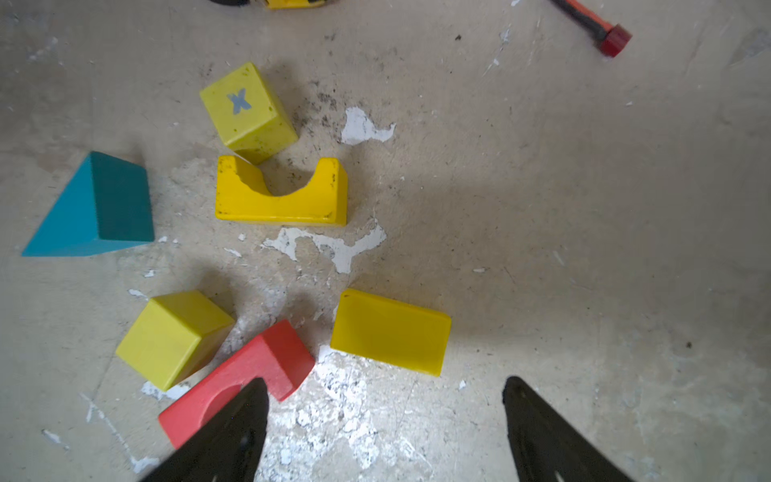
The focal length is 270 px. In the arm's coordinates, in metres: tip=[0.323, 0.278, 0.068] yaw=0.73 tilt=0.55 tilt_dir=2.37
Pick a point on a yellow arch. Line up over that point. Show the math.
Yellow arch: at (283, 200)
Going straight down, the gripper lands at: (385, 353)
Gap right in the picture ~ -0.046 m
Gap up in the picture ~ 0.070 m
Picture right, in the arm's axes = (cos(yaw), sin(yaw)) = (cos(0.73), sin(0.73)) = (0.745, 0.667)
Picture up, in the arm's axes = (-sin(yaw), cos(yaw)) = (-0.667, 0.745)
Move = gap right * picture right + gap up * picture up = -0.046 * (0.745, 0.667) + 0.070 * (-0.667, 0.745) = (-0.081, 0.021) m
Goal = tip + move = (0.323, 0.278) + (-0.081, 0.021) = (0.242, 0.299) m
Distance to move = sqrt((-0.081)**2 + 0.021**2) = 0.084 m
Lined up already (within 0.02 m)? 0.084 >= 0.02, so no
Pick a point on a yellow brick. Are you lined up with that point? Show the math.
Yellow brick: at (390, 331)
Going straight down, the gripper lands at: (385, 353)
Gap right in the picture ~ 0.002 m
Gap up in the picture ~ 0.010 m
Picture right, in the arm's axes = (cos(yaw), sin(yaw)) = (cos(0.73), sin(0.73)) = (0.745, 0.667)
Picture up, in the arm's axes = (-sin(yaw), cos(yaw)) = (-0.667, 0.745)
Move = gap right * picture right + gap up * picture up = 0.002 * (0.745, 0.667) + 0.010 * (-0.667, 0.745) = (-0.005, 0.009) m
Goal = tip + move = (0.323, 0.278) + (-0.005, 0.009) = (0.318, 0.287) m
Distance to move = sqrt((-0.005)**2 + 0.009**2) = 0.010 m
Lined up (within 0.02 m)? 0.010 < 0.02, so yes
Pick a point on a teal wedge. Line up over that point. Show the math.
Teal wedge: at (95, 209)
Going straight down, the gripper lands at: (385, 353)
Gap right in the picture ~ -0.135 m
Gap up in the picture ~ 0.068 m
Picture right, in the arm's axes = (cos(yaw), sin(yaw)) = (cos(0.73), sin(0.73)) = (0.745, 0.667)
Picture up, in the arm's axes = (-sin(yaw), cos(yaw)) = (-0.667, 0.745)
Move = gap right * picture right + gap up * picture up = -0.135 * (0.745, 0.667) + 0.068 * (-0.667, 0.745) = (-0.146, -0.039) m
Goal = tip + move = (0.323, 0.278) + (-0.146, -0.039) = (0.177, 0.239) m
Distance to move = sqrt((-0.146)**2 + (-0.039)**2) = 0.151 m
Lined up already (within 0.02 m)? 0.151 >= 0.02, so no
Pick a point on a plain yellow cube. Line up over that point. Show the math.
Plain yellow cube: at (173, 338)
Going straight down, the gripper lands at: (385, 353)
Gap right in the picture ~ -0.096 m
Gap up in the picture ~ 0.011 m
Picture right, in the arm's axes = (cos(yaw), sin(yaw)) = (cos(0.73), sin(0.73)) = (0.745, 0.667)
Picture up, in the arm's axes = (-sin(yaw), cos(yaw)) = (-0.667, 0.745)
Move = gap right * picture right + gap up * picture up = -0.096 * (0.745, 0.667) + 0.011 * (-0.667, 0.745) = (-0.079, -0.056) m
Goal = tip + move = (0.323, 0.278) + (-0.079, -0.056) = (0.244, 0.222) m
Distance to move = sqrt((-0.079)**2 + (-0.056)**2) = 0.097 m
Lined up already (within 0.02 m)? 0.097 >= 0.02, so no
